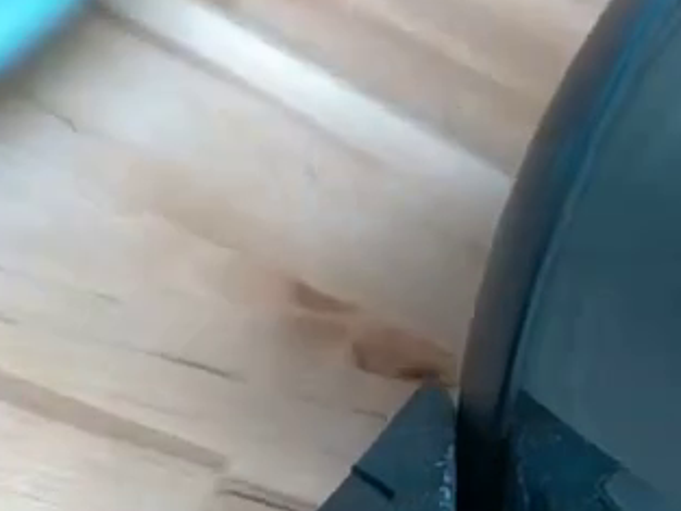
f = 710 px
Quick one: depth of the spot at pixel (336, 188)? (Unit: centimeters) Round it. Approximately 16 centimeters.
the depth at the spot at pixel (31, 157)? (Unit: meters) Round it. Approximately 0.15 meters.
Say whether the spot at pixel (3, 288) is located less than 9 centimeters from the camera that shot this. Nope.
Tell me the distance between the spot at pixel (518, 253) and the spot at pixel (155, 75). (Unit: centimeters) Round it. Approximately 10 centimeters.
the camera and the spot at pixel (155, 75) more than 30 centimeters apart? Nope.
